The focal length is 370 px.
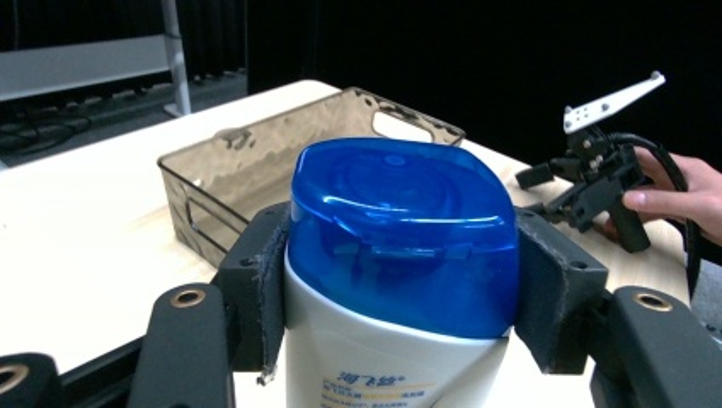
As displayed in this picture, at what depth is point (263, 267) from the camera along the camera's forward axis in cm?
7.2

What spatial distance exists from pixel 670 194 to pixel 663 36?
2.699 ft

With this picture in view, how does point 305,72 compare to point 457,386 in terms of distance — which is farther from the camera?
point 305,72

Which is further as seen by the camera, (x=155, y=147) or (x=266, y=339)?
(x=155, y=147)

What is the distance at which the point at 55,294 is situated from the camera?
261 millimetres

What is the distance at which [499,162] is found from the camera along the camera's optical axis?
519mm

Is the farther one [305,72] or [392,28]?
[305,72]

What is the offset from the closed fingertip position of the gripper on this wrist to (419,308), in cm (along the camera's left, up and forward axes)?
(-0.2, -1.3, -4.1)

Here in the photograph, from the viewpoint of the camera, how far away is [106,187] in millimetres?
358

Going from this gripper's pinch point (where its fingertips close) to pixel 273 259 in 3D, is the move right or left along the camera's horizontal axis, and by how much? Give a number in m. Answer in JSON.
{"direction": "left", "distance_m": 0.028}

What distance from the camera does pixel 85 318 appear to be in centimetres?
25.0

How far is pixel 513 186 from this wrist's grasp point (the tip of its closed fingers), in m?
0.407

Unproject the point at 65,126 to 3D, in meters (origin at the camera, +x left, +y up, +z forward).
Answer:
(1.284, 0.338, 1.592)

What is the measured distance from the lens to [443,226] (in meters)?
0.070

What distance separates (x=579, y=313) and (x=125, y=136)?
1.624 feet

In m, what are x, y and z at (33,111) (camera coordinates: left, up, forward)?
(1.470, 0.418, 1.644)

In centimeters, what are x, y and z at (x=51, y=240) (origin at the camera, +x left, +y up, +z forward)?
(25.2, -3.0, 29.8)

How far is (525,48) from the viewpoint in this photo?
1066mm

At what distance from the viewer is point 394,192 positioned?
0.253 feet

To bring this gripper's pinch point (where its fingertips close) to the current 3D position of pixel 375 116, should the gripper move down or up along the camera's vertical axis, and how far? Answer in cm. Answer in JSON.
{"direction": "up", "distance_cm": 11.7}

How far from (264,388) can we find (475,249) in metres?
0.210

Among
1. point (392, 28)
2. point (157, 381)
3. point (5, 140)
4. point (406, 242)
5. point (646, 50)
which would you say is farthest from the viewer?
point (5, 140)

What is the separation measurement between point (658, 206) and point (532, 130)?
34.85 inches

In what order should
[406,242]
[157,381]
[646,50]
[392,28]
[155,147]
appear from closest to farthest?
1. [157,381]
2. [406,242]
3. [155,147]
4. [646,50]
5. [392,28]

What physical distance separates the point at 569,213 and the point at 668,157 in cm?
9.8

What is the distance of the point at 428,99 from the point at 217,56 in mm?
1490

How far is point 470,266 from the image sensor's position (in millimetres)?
72
